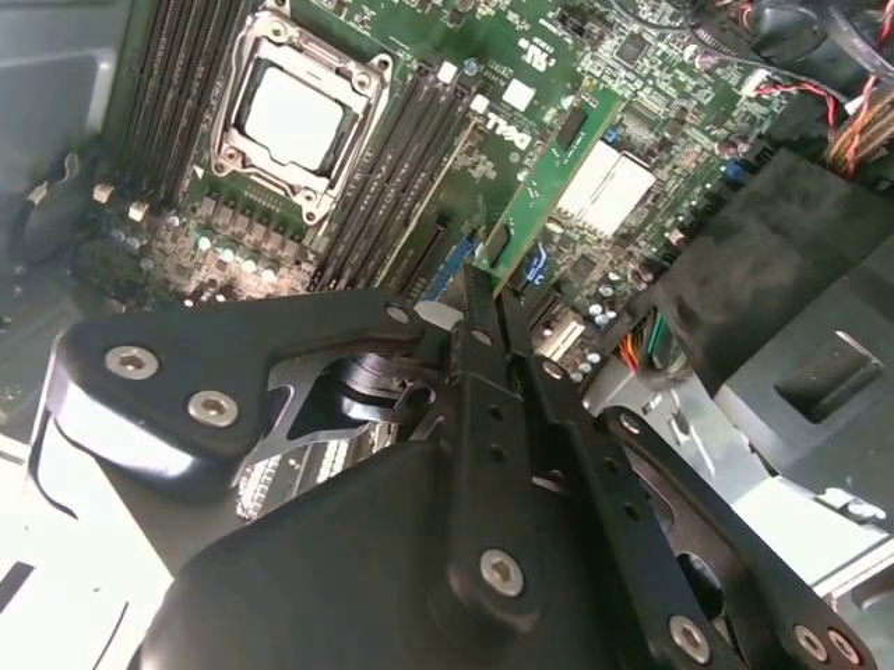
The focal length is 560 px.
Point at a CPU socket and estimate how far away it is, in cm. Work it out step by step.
Location: (302, 108)
Edges: (268, 187), (322, 42)
Apparent size = √((322 - 268)² + (187 - 42)²) = 155 px
Actual size ≈ 8.2 cm
Distance from the camera = focal length · actual size / apparent size = 560 · 8.2 / 155 = 29.6 cm
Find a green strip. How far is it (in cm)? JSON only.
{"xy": [535, 198], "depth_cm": 17.0}
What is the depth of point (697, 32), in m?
0.262
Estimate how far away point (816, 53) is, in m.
0.260
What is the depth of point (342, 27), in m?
0.270
